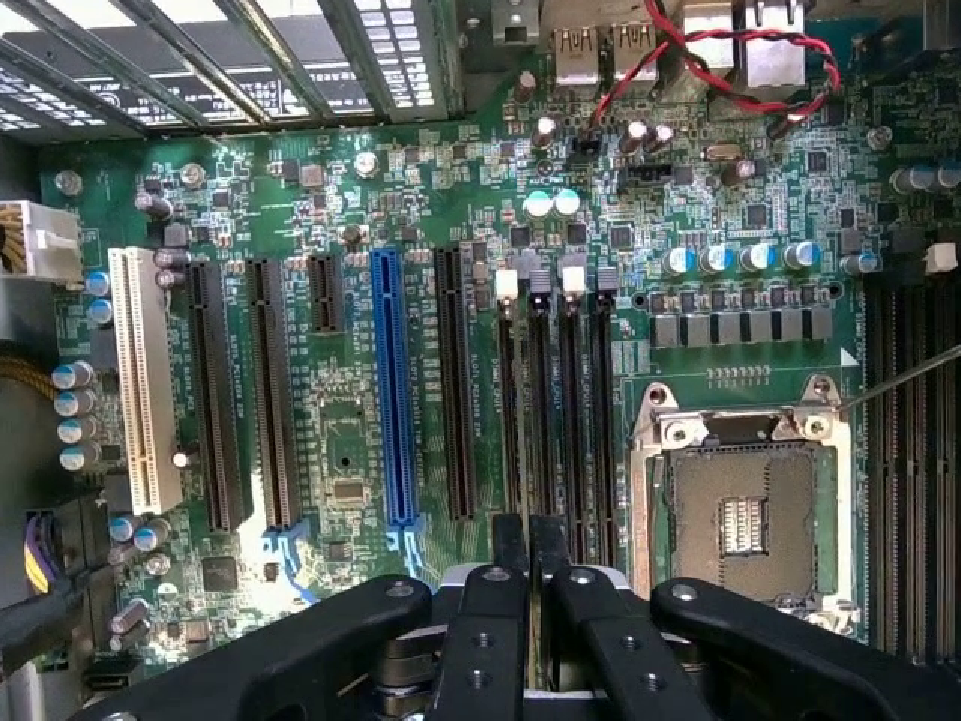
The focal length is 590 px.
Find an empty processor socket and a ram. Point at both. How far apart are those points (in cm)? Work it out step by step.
Empty processor socket: at (744, 518), depth ≈ 20.4 cm
Ram: at (524, 451), depth ≈ 20.2 cm
Difference in the image plane ≈ 8.0 cm
Depth difference = 20.4 - 20.2 = 0.2 cm
Total distance = √(difference in the image plane² + depth difference²) = √(8.0² + 0.2²) = 8.0 cm
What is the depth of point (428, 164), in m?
0.198
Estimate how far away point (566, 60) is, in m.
0.180
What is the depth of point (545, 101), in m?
0.195
